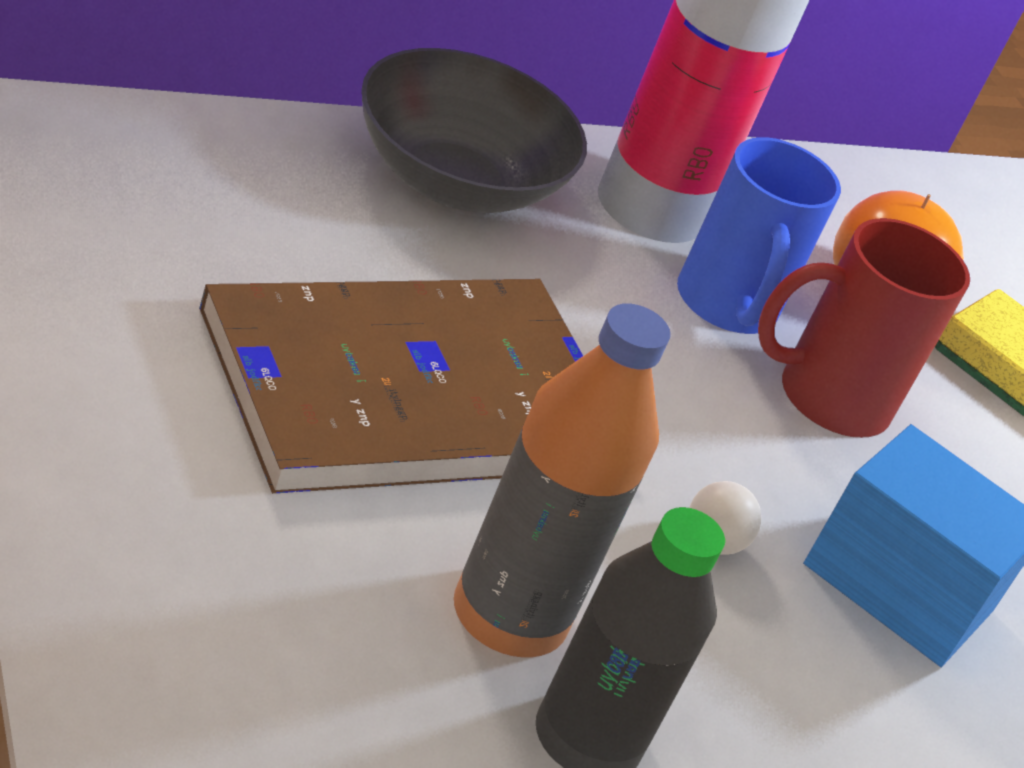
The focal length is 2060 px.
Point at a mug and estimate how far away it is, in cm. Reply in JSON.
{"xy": [757, 231], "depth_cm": 123.4}
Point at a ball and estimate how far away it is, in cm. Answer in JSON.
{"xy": [731, 513], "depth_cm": 109.7}
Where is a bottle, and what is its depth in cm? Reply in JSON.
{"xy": [633, 647], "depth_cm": 92.0}
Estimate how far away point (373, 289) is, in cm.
117.4
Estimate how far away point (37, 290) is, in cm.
111.7
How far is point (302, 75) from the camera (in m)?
1.537
